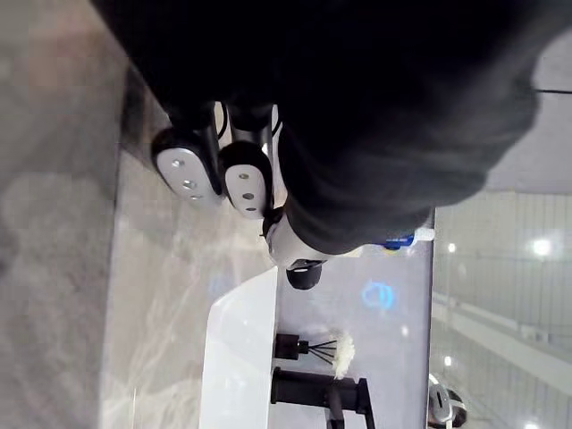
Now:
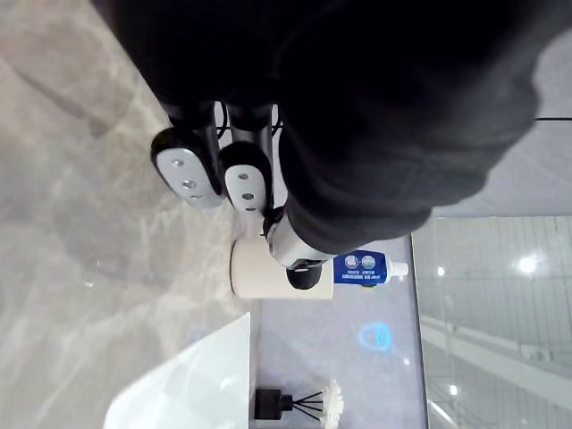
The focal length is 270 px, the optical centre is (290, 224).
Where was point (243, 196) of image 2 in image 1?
on the gripper
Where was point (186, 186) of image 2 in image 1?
on the gripper
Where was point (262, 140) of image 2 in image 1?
on the gripper
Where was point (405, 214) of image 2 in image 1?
on the gripper
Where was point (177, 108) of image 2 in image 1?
on the gripper
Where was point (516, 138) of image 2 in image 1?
on the gripper
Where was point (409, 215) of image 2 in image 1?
on the gripper
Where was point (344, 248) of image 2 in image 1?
on the gripper
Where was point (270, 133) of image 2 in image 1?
on the gripper
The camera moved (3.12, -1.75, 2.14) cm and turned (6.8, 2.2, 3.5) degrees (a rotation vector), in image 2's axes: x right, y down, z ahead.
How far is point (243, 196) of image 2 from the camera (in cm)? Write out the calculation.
Match in image 1: it moves with the camera, so can't triangulate
Estimated depth ≈ 11.4 cm
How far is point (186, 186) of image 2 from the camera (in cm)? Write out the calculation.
Match in image 1: it moves with the camera, so can't triangulate
Estimated depth ≈ 10.9 cm
